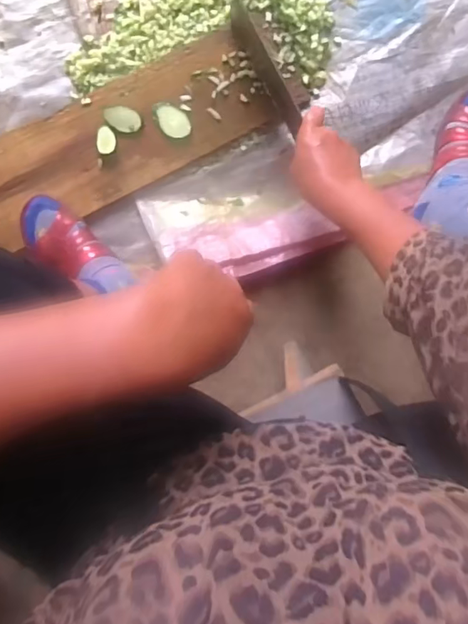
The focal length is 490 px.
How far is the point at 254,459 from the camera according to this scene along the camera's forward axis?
371 mm

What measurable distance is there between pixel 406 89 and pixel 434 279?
382mm

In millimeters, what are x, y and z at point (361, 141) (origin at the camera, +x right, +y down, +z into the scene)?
(173, -237, 668)

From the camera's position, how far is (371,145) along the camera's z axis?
674 mm

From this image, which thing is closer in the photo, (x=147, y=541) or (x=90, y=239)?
(x=147, y=541)

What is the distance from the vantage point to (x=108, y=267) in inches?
24.22

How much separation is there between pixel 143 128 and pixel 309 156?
23.8 cm

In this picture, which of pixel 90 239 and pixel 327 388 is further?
pixel 90 239

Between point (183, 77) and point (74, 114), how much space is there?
15.8 centimetres

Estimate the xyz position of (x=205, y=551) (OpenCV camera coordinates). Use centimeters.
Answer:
(-1.5, 11.0, 25.3)

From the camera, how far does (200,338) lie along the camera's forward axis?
290 mm

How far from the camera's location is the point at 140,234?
0.691m

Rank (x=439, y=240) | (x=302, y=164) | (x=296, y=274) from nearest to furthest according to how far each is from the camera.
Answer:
(x=439, y=240) → (x=302, y=164) → (x=296, y=274)

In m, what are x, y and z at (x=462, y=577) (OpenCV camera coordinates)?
(0.094, 0.108, 0.239)

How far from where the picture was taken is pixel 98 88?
0.629 metres

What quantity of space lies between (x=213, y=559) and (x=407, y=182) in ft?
1.932

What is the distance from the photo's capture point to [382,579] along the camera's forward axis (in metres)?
0.240

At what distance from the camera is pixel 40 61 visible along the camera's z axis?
0.623 meters

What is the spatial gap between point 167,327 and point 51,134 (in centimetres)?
48.5

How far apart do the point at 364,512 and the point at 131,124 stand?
54.3 centimetres

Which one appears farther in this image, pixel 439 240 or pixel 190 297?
pixel 439 240

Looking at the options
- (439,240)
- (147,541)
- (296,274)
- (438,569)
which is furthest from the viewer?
(296,274)

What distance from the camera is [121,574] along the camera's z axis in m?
0.248
